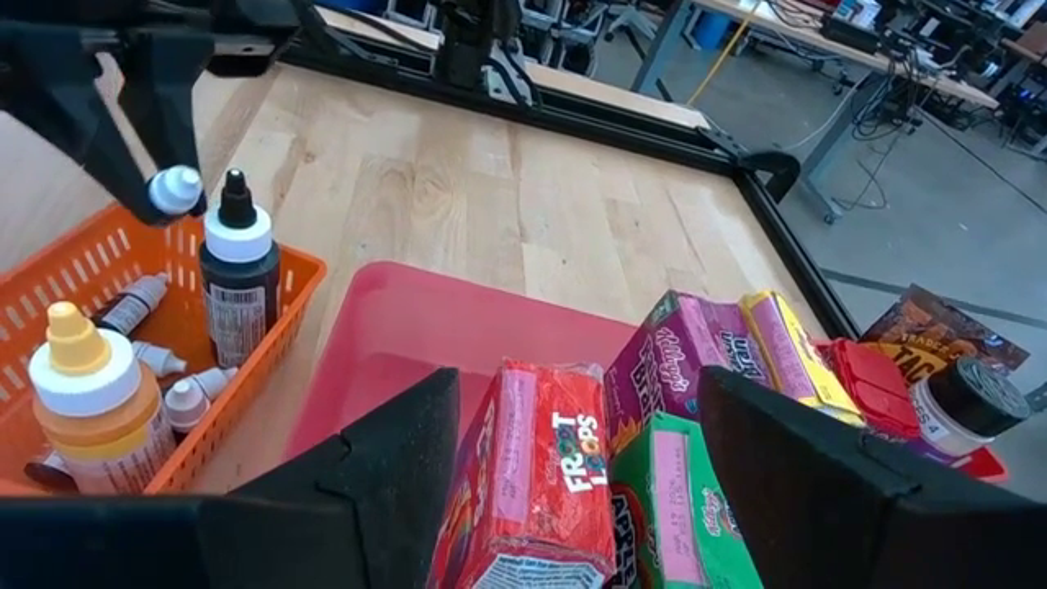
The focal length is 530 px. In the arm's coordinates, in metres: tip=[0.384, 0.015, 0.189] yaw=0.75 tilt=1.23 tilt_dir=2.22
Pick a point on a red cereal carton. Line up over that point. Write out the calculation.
Red cereal carton: at (525, 530)
Going straight down, the gripper lands at: (495, 535)
Gap right in the picture ≈ 0.009 m
Gap up in the picture ≈ 0.002 m
Picture right, in the arm's axes = (cos(yaw), sin(yaw)) = (cos(0.75), sin(0.75)) = (0.732, 0.682)
Picture up, in the arm's axes = (-sin(yaw), cos(yaw)) = (-0.682, 0.732)
Move = gap right * picture right + gap up * picture up = 0.009 * (0.732, 0.682) + 0.002 * (-0.682, 0.732) = (0.005, 0.008) m
Goal = tip + move = (0.384, 0.015) + (0.005, 0.008) = (0.389, 0.023) m
Length of the move = sqrt(0.005^2 + 0.008^2) = 0.009 m
Lined up to begin with (within 0.02 m)? 0.009 < 0.02, so yes
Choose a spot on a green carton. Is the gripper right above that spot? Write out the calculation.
Green carton: at (678, 539)
Going straight down, the gripper lands at: (495, 535)
Gap right in the picture ≈ 0.061 m
Gap up in the picture ≈ 0.006 m
Picture right, in the arm's axes = (cos(yaw), sin(yaw)) = (cos(0.75), sin(0.75)) = (0.732, 0.682)
Picture up, in the arm's axes = (-sin(yaw), cos(yaw)) = (-0.682, 0.732)
Move = gap right * picture right + gap up * picture up = 0.061 * (0.732, 0.682) + 0.006 * (-0.682, 0.732) = (0.041, 0.046) m
Goal = tip + move = (0.384, 0.015) + (0.041, 0.046) = (0.425, 0.061) m
Length of the move = sqrt(0.041^2 + 0.046^2) = 0.062 m
Lined up (within 0.02 m)? 0.062 >= 0.02, so no
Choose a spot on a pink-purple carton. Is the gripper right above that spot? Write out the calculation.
Pink-purple carton: at (692, 336)
Going straight down, the gripper lands at: (495, 535)
Gap right in the picture ≈ 0.086 m
Gap up in the picture ≈ 0.100 m
Picture right, in the arm's axes = (cos(yaw), sin(yaw)) = (cos(0.75), sin(0.75)) = (0.732, 0.682)
Picture up, in the arm's axes = (-sin(yaw), cos(yaw)) = (-0.682, 0.732)
Move = gap right * picture right + gap up * picture up = 0.086 * (0.732, 0.682) + 0.100 * (-0.682, 0.732) = (-0.005, 0.132) m
Goal = tip + move = (0.384, 0.015) + (-0.005, 0.132) = (0.379, 0.147) m
Length of the move = sqrt((-0.005)^2 + 0.132^2) = 0.132 m
Lined up (within 0.02 m)? 0.132 >= 0.02, so no
